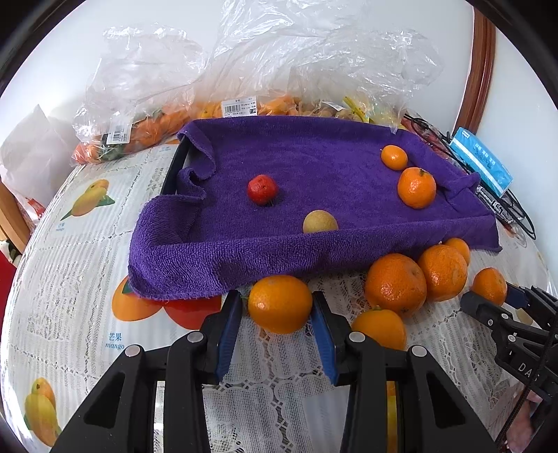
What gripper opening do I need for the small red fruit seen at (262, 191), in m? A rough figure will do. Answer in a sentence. The small red fruit seen at (262, 191) has a width of 0.02 meters.
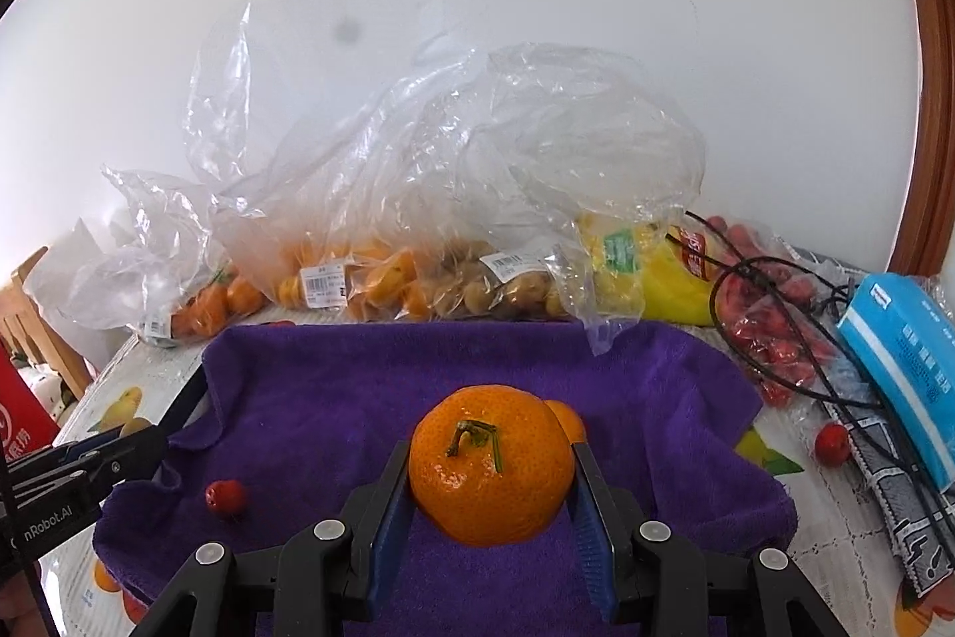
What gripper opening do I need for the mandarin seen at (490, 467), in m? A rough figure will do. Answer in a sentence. The mandarin seen at (490, 467) has a width of 0.04 meters.
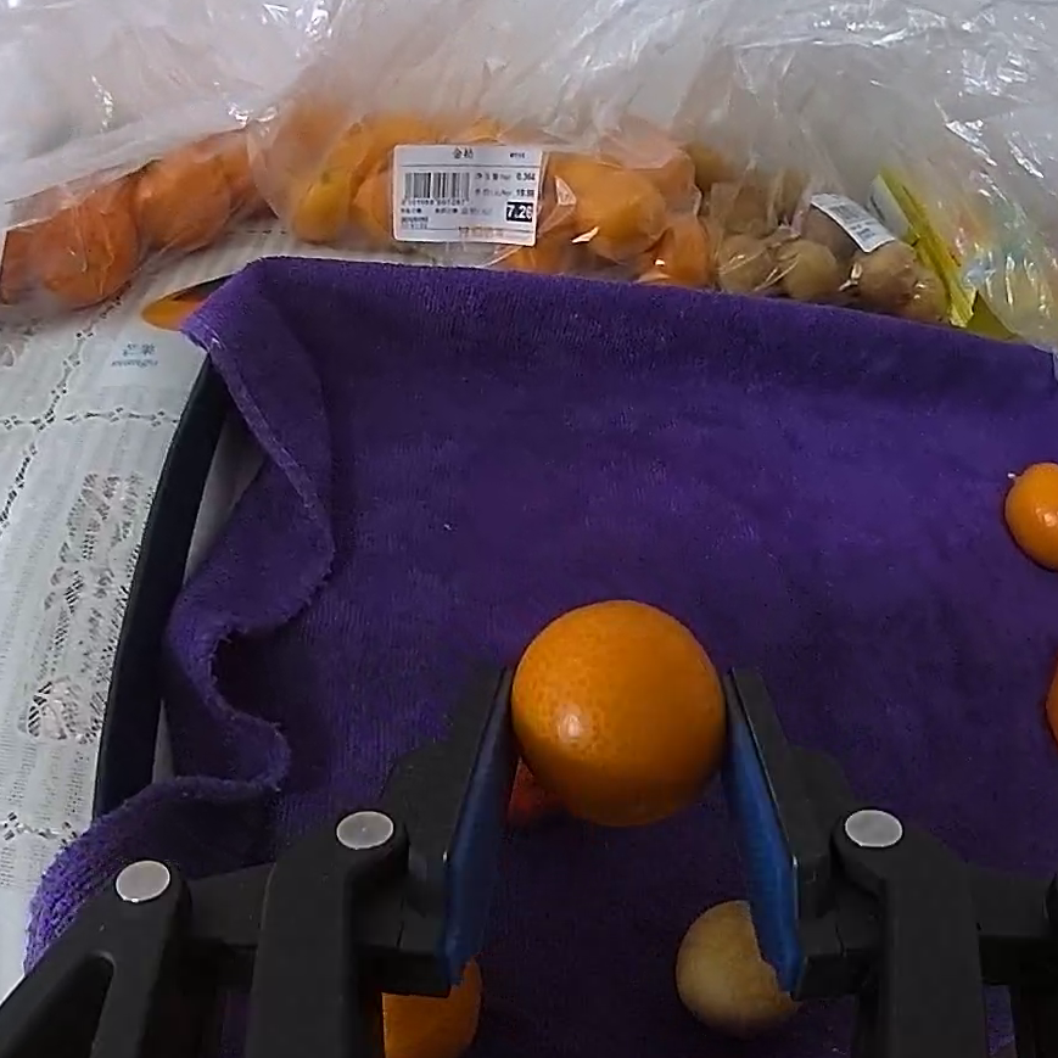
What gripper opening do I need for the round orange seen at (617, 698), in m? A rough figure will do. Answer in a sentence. The round orange seen at (617, 698) has a width of 0.03 meters.
